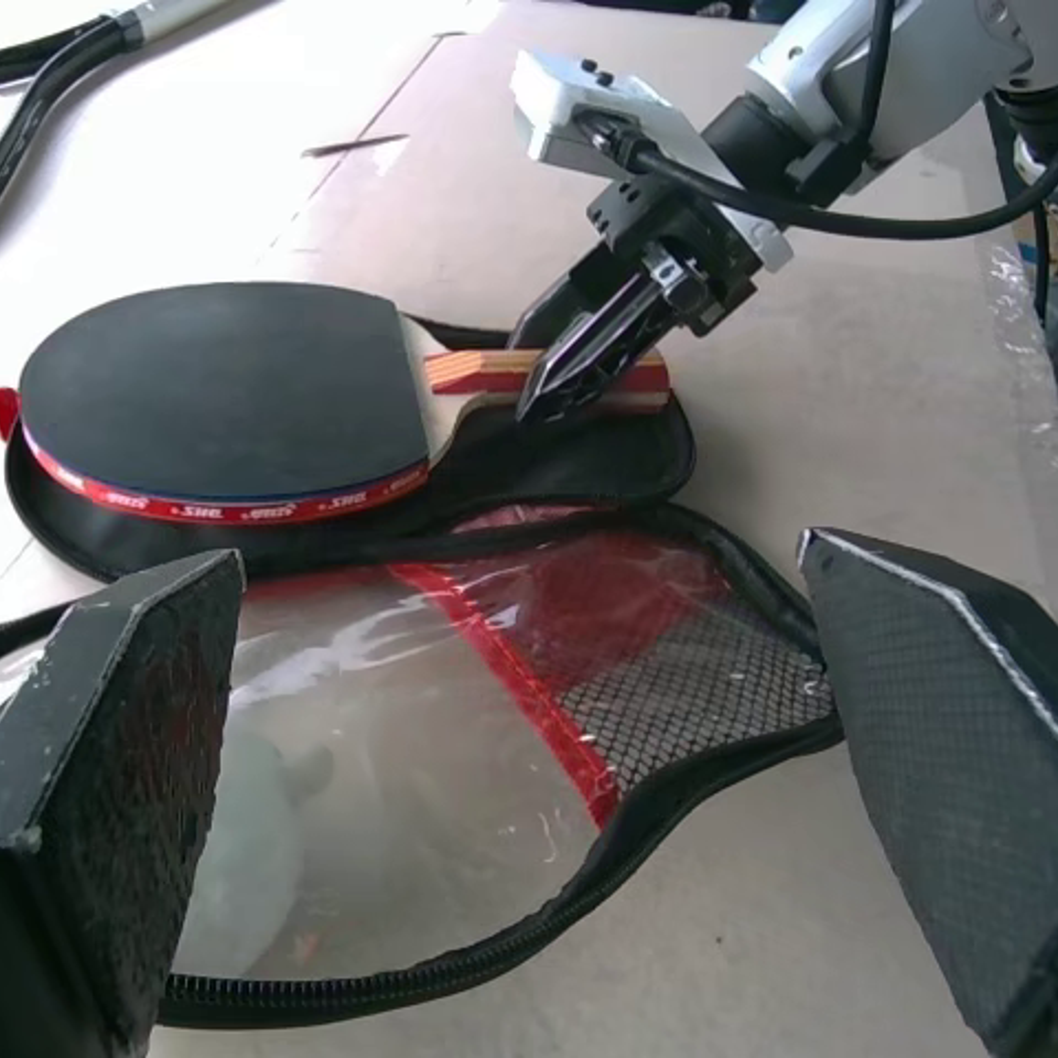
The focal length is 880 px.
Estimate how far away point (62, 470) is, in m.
0.29
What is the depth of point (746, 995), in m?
0.22
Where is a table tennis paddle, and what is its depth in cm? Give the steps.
Location: (221, 402)
Edges: (18, 403), (510, 403)
Span in the image = 510 − 18 = 492 px
True span ≈ 17.7 cm
Depth = focal length × true span / span in the image = 880 × 17.7 / 492 = 31.7 cm
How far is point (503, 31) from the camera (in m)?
0.63
